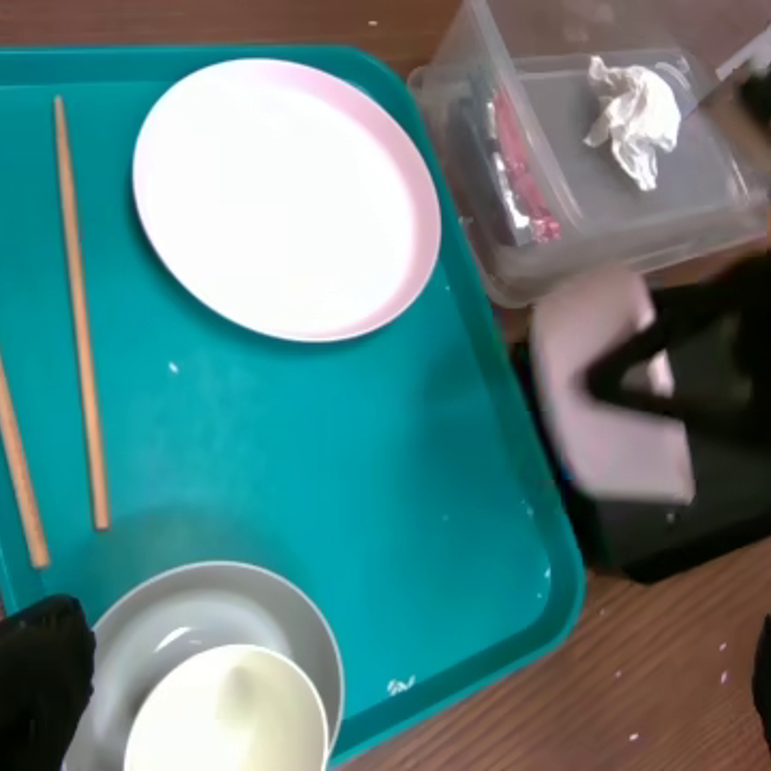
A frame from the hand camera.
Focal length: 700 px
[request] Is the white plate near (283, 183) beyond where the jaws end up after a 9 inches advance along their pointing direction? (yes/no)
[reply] Yes
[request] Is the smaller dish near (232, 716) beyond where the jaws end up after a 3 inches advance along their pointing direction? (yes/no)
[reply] Yes
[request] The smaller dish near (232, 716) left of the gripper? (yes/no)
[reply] Yes
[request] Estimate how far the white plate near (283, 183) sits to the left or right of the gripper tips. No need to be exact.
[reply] Should be 9 centimetres left.
